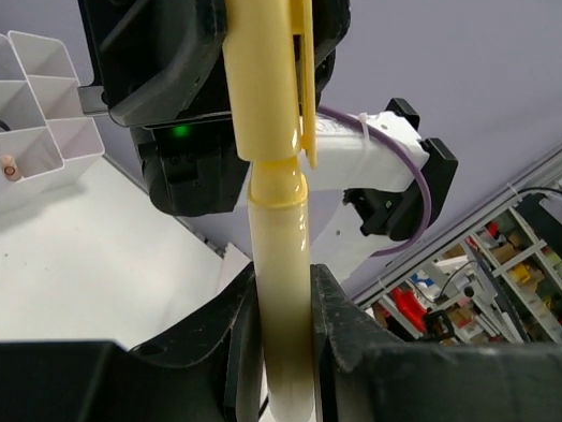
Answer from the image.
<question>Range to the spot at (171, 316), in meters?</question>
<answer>0.617 m</answer>
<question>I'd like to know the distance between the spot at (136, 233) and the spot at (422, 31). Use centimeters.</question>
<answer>57.7 cm</answer>
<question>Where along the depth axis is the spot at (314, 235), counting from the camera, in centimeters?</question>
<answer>86.4 cm</answer>
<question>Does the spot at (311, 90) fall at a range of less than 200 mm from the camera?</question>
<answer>yes</answer>
